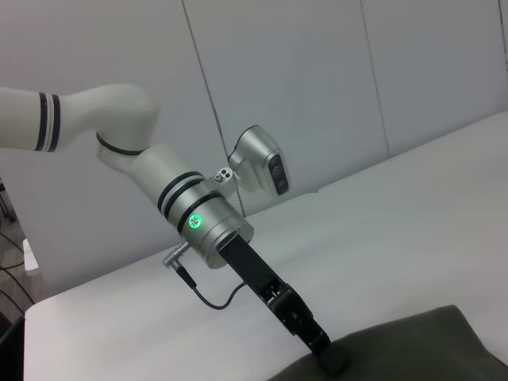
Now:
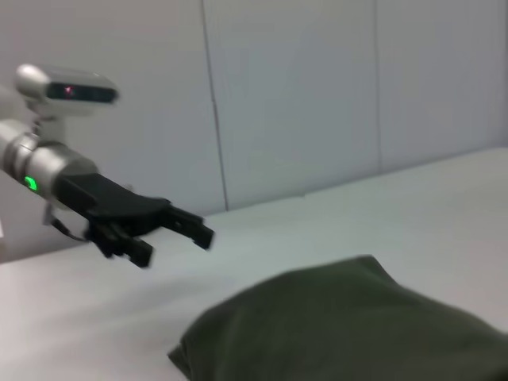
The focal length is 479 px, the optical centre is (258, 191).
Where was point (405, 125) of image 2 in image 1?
[409, 105]
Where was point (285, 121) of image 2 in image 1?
[289, 121]
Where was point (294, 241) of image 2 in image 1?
[308, 245]
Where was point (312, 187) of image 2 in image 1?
[324, 181]
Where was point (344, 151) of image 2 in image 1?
[351, 140]
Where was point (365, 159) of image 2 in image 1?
[373, 144]
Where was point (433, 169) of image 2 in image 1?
[441, 146]
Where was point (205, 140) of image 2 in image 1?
[215, 153]
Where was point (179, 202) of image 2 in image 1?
hidden
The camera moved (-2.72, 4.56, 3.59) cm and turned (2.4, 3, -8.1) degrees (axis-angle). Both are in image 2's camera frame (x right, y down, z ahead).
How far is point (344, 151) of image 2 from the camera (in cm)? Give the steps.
In image 1: (351, 140)
Lens distortion: small
Without the rotation = (351, 140) rotated by (-2.4, -3, 8.1) degrees = (330, 172)
Parallax in y = 172 - 151 = 21 px
Pixels from centre = 172 - 191 = -19 px
Depth = (focal length * move down - pixels from centre * move ahead) / parallax = (479 * 4.56 - (-19) * 3.59) / 21 = (2184.24 - (-68.21)) / 21 = 2252.45 / 21 = 107.3 cm
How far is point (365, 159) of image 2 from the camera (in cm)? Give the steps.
In image 1: (373, 144)
Lens distortion: small
Without the rotation = (373, 144) rotated by (-2.4, -3, 8.1) degrees = (351, 179)
Parallax in y = 179 - 159 = 20 px
Pixels from centre = 179 - 191 = -12 px
Depth = (focal length * move down - pixels from centre * move ahead) / parallax = (479 * 4.56 - (-12) * 3.59) / 20 = (2184.24 - (-43.08)) / 20 = 2227.32 / 20 = 111.4 cm
